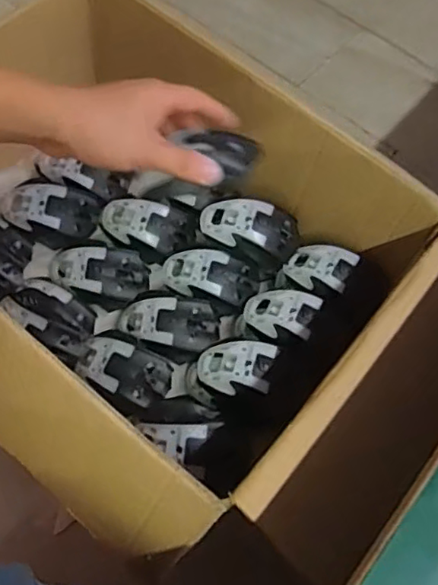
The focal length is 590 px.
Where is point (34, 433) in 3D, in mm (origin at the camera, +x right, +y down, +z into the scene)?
(-168, 128, 534)

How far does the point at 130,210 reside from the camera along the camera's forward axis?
2.342 ft

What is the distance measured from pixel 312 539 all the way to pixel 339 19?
4.486 ft

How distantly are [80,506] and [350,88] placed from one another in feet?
3.773

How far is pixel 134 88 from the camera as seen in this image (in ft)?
1.465

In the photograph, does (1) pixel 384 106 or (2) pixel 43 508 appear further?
(1) pixel 384 106

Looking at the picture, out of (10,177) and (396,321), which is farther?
(10,177)

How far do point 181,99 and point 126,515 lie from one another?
0.353 metres

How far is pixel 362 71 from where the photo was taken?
139.6 cm

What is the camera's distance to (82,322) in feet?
2.244

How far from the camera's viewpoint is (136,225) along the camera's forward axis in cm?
71.0

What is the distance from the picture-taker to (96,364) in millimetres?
623

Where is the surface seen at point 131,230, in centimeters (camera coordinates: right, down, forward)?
(-10.6, -7.6, 70.9)

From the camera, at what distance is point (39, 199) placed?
0.696 metres

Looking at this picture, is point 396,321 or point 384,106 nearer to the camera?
point 396,321

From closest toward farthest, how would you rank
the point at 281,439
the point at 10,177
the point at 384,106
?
the point at 281,439 < the point at 10,177 < the point at 384,106

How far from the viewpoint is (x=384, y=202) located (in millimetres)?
613

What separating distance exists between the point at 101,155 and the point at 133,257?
25.1 centimetres

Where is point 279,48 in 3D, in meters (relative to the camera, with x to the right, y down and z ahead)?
(0.148, -0.599, 1.424)

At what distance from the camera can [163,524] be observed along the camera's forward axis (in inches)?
19.14

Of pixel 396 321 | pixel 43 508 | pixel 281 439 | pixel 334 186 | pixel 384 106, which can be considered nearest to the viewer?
pixel 281 439

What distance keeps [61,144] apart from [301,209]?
14.34 inches

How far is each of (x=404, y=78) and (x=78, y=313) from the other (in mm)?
1073
